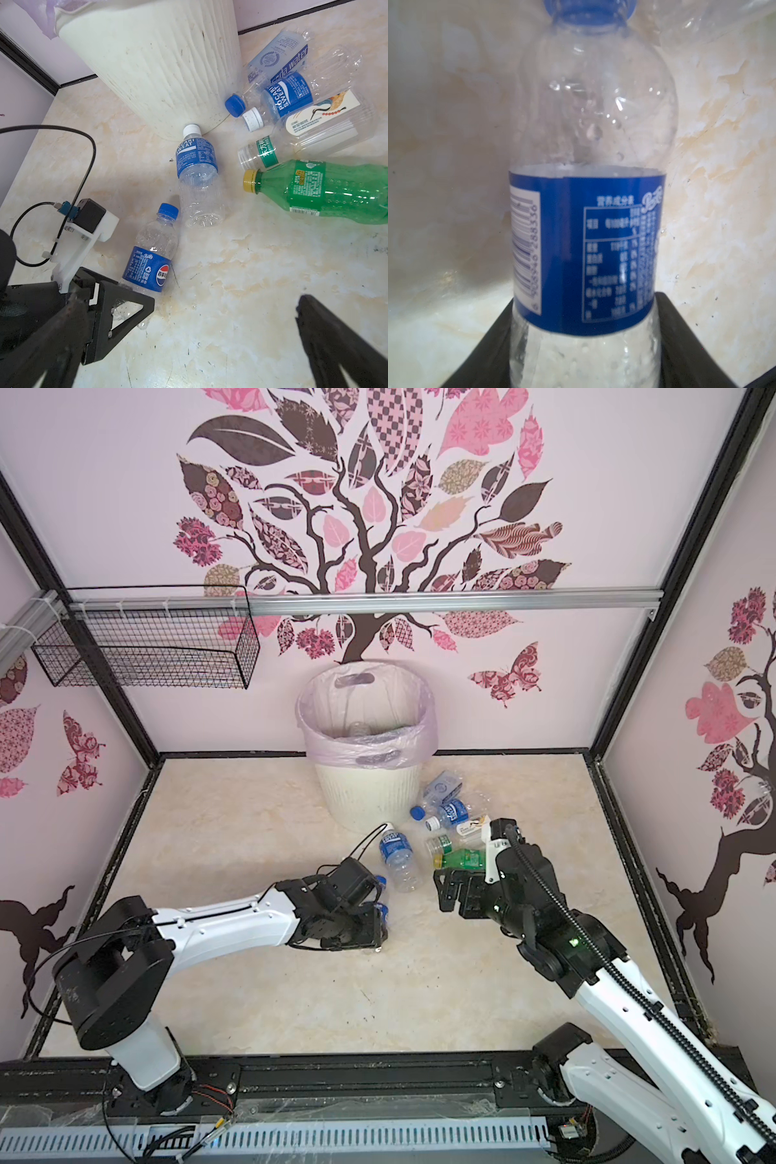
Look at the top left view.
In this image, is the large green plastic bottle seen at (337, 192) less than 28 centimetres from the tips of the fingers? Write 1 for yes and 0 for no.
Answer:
1
